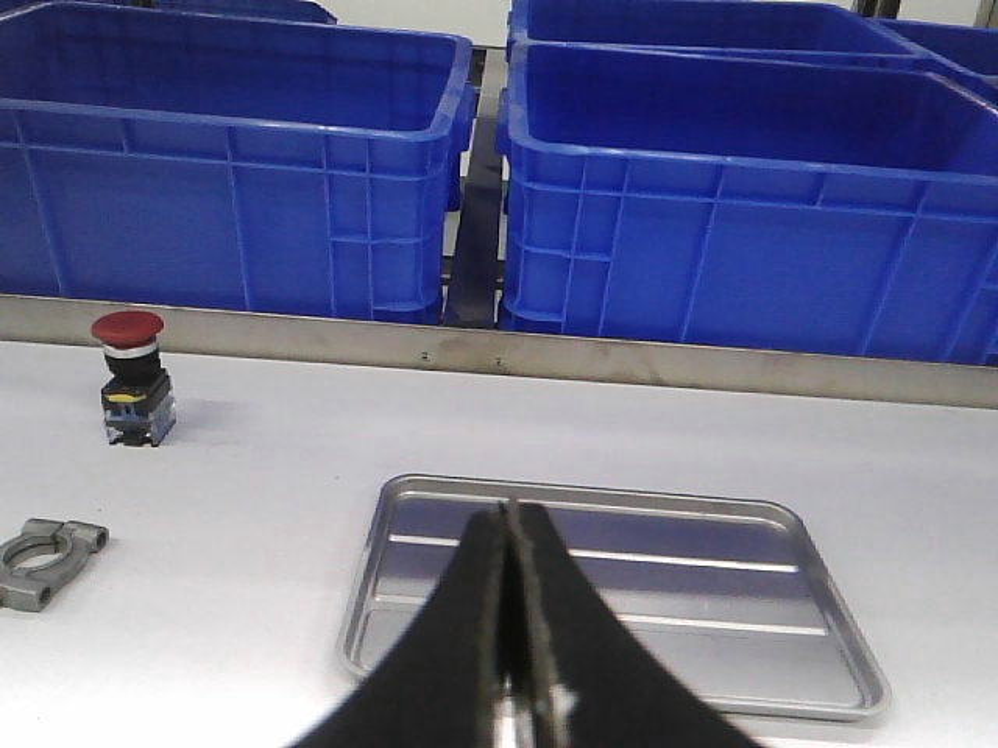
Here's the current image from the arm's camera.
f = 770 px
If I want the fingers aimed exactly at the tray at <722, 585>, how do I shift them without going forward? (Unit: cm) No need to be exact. The in-plane displacement between the gripper axis and the tray at <722, 585> amounts to 11 cm to the right and 18 cm down.
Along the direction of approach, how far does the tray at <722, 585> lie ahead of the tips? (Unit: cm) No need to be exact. In the gripper's forward direction, the gap from the tips to the tray at <722, 585> measures 23 cm.
